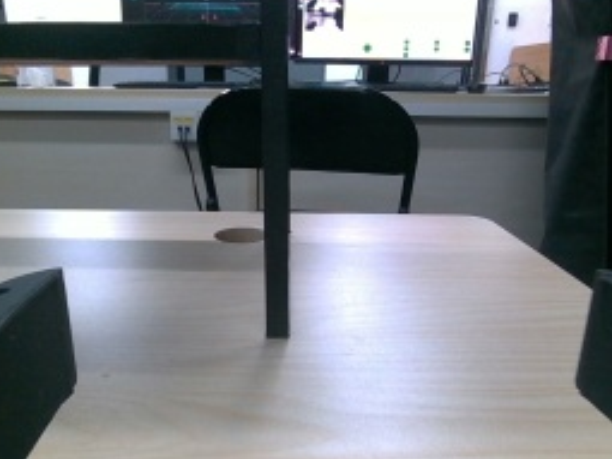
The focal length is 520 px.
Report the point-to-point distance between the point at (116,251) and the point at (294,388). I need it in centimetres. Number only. 12
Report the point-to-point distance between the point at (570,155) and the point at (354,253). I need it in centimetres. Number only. 78
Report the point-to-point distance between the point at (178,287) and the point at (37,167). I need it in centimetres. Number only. 142
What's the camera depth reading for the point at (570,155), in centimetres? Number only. 88
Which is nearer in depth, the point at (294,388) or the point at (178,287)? point at (294,388)
